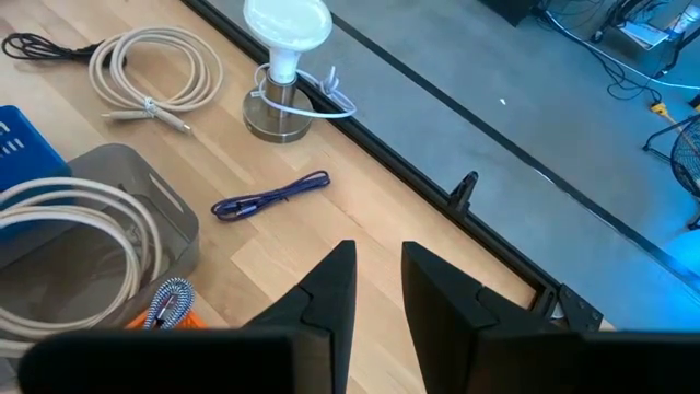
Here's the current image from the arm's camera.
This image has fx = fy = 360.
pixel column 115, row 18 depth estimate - 0.54 m.
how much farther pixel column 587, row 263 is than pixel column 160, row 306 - 1.30 m.
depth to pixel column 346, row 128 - 0.52 m.
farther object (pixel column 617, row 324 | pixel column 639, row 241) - Pixel column 639, row 241.
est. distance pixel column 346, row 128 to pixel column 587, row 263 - 1.59 m.
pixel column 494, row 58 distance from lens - 2.22 m.
